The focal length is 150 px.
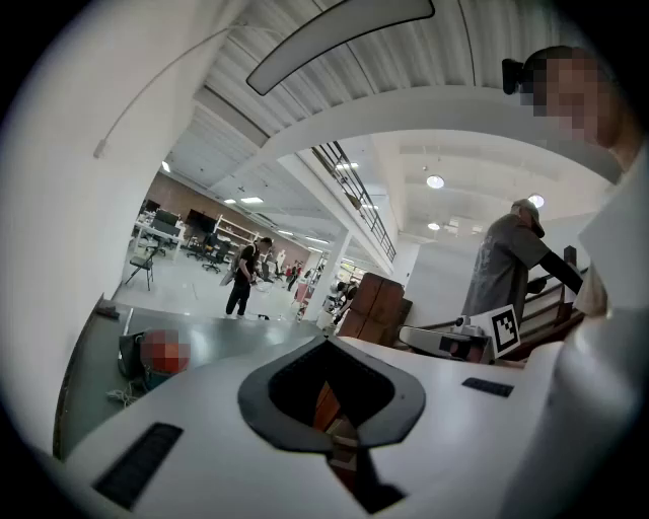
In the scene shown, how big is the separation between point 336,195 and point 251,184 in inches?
95.57

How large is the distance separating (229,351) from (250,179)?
146.28 inches

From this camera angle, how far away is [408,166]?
4.662 meters

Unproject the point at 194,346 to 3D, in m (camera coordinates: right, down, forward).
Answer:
(-1.317, 0.853, 1.153)

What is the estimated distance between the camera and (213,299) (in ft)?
9.563

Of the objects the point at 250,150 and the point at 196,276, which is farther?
the point at 196,276

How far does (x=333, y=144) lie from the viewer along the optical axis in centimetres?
276.2

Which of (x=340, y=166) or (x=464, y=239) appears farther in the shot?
(x=340, y=166)

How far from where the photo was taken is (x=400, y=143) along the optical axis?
3.916m

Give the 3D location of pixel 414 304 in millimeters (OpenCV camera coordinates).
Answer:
(1091, 524, 1686)

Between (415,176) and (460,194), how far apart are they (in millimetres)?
1880

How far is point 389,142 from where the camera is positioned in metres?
4.009

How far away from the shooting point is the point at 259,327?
221.2 cm

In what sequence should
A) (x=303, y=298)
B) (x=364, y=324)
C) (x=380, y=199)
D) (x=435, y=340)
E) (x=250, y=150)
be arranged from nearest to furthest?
(x=435, y=340)
(x=364, y=324)
(x=250, y=150)
(x=303, y=298)
(x=380, y=199)

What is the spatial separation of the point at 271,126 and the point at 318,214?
2526mm

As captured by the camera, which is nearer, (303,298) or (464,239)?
(464,239)

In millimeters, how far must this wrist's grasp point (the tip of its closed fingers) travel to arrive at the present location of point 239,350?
1957

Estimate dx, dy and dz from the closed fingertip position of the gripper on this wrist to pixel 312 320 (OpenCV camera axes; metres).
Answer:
(-0.305, 1.418, 3.561)

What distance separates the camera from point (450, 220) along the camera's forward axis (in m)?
5.700

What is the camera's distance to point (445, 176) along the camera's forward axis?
4.135 m

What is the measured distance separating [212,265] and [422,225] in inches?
381.42

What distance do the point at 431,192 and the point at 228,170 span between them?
7010 millimetres

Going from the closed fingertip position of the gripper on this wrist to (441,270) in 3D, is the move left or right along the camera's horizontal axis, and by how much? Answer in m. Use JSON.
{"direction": "right", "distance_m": 1.405}

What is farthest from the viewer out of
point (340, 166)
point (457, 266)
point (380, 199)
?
point (380, 199)

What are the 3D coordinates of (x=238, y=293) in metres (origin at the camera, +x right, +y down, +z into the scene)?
(-1.558, 0.575, 2.545)

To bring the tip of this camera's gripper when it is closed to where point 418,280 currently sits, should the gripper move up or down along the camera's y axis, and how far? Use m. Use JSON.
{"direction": "down", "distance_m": 0.180}

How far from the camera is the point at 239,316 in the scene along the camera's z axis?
2726mm
